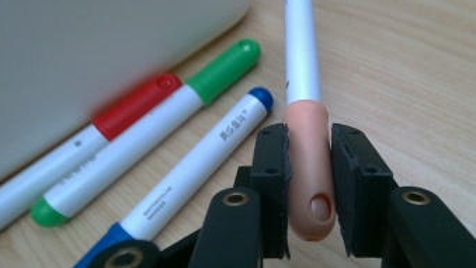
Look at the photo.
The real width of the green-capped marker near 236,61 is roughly 0.6 in.
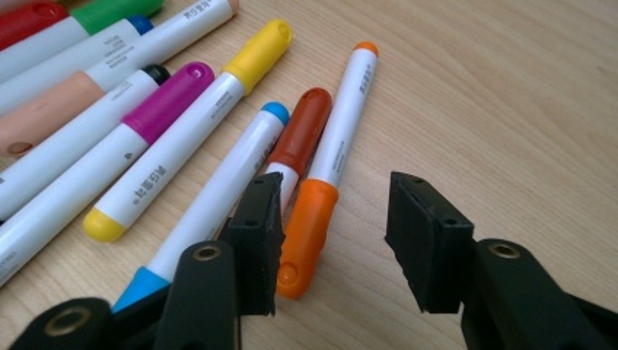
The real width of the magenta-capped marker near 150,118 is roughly 0.6 in.
